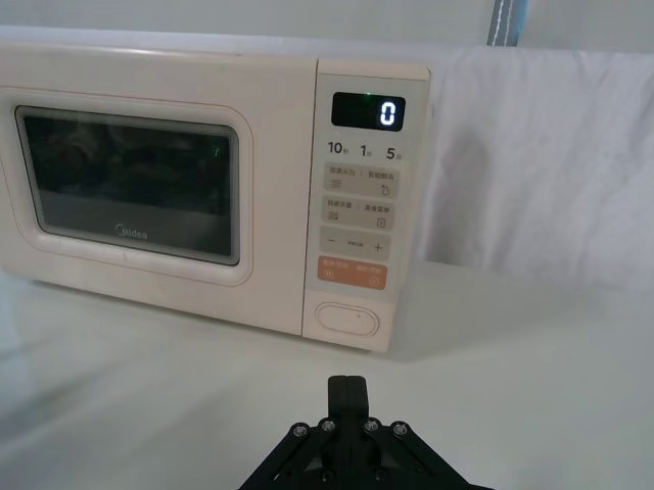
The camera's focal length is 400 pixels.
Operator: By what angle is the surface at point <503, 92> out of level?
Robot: around 87°
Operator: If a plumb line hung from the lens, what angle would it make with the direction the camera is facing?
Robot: around 67°
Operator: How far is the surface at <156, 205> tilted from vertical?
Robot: around 0°
